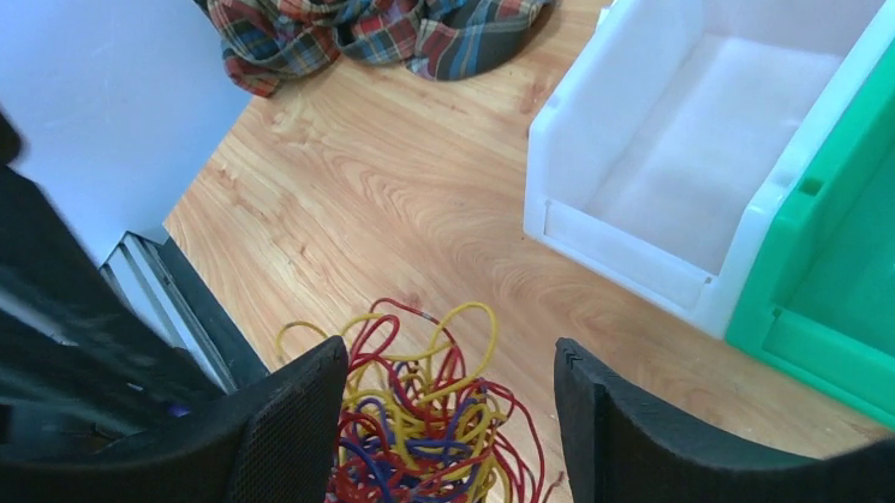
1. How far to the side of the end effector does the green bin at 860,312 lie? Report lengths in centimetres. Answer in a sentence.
The left/right gap between the gripper fingers and the green bin at 860,312 measures 18.1 centimetres right.
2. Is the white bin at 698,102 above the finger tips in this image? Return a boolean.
True.
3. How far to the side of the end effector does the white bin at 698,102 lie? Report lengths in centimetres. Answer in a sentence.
The left/right gap between the gripper fingers and the white bin at 698,102 measures 13.9 centimetres right.
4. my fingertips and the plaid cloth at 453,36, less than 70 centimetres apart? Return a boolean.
true
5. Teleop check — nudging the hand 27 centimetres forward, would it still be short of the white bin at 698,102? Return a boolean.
false
